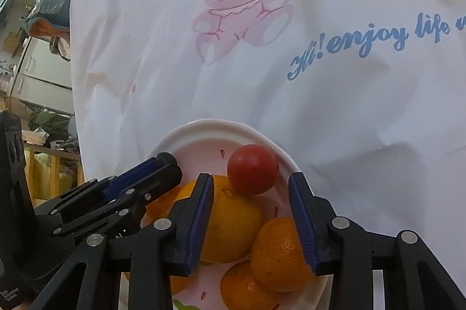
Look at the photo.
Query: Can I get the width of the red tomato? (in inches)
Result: roughly 1.2 inches
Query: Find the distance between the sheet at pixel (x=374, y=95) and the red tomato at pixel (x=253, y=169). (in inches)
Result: roughly 3.2 inches
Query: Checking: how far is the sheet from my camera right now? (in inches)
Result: roughly 4.7 inches
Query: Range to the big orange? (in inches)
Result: roughly 5.1 inches
